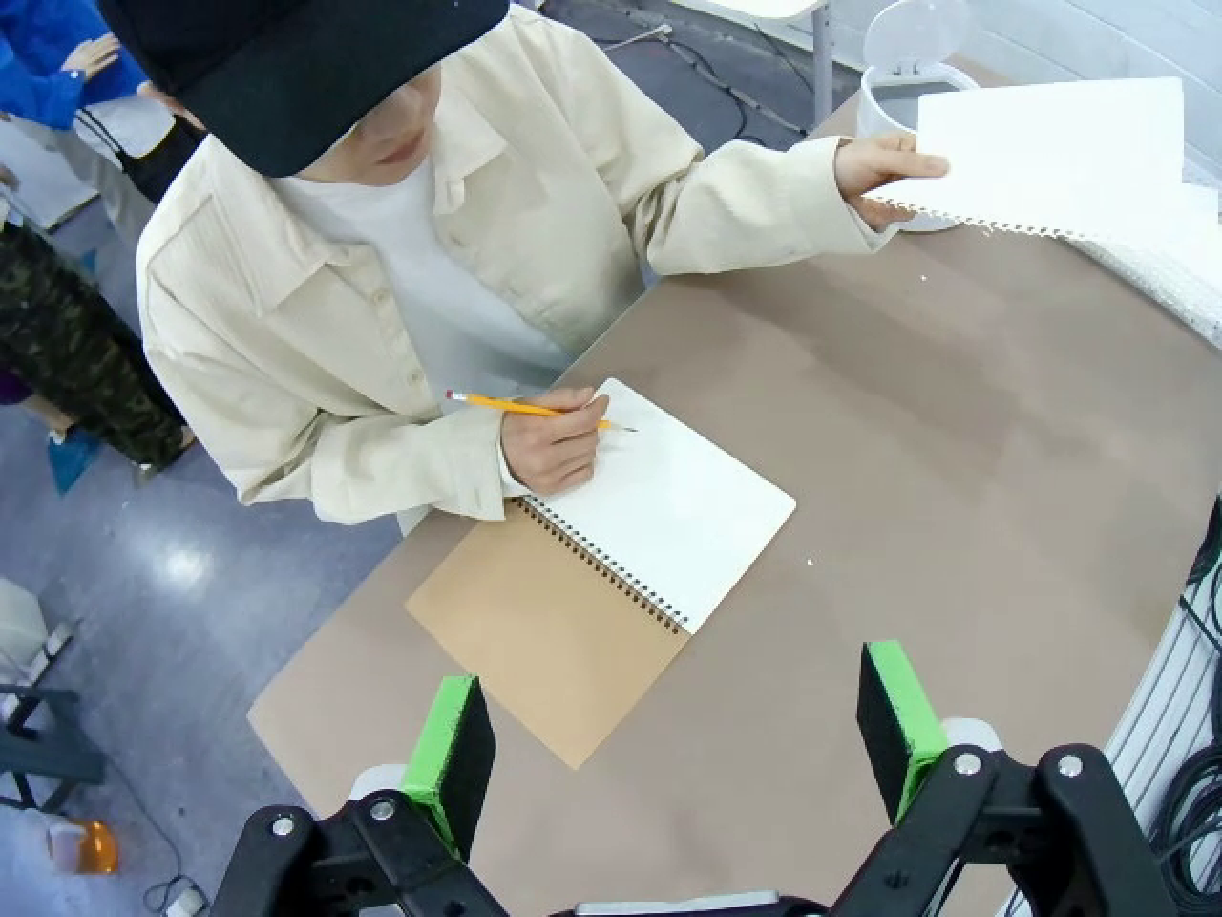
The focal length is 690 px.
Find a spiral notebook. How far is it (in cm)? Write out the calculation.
Position in the image: (569, 600)
Edge pixels: (532, 497), (688, 639)
Span in the image = √((688 − 532)² + (639 − 497)²) = 211 px
Actual span ≈ 18.0 cm
Depth = focal length × actual span / span in the image = 690 × 18.0 / 211 = 58.9 cm
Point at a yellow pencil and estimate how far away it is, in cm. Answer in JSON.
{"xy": [554, 411], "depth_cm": 54.5}
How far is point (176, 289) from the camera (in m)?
0.44
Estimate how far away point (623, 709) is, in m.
0.51
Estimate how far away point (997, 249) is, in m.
0.63
